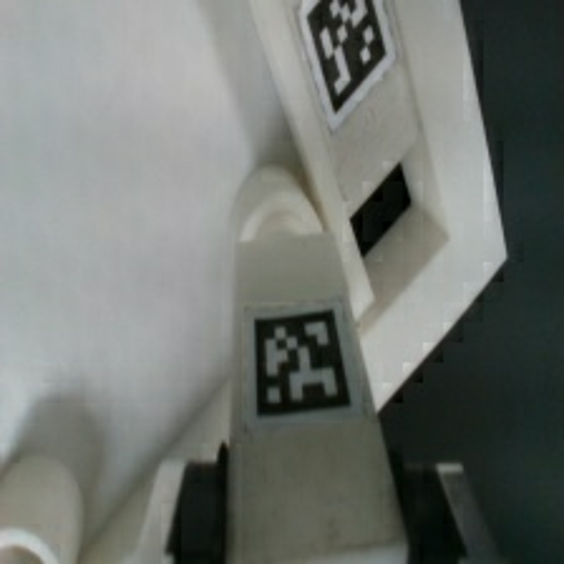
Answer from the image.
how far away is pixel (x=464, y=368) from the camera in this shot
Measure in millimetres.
198 millimetres.
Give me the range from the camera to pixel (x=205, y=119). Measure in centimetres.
14.7 centimetres.
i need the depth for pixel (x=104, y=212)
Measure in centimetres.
14.6 centimetres.
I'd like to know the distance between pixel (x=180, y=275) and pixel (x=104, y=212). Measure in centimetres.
3.0 centimetres.
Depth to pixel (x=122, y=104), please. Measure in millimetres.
140 millimetres.
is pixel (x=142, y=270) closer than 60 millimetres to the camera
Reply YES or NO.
NO.
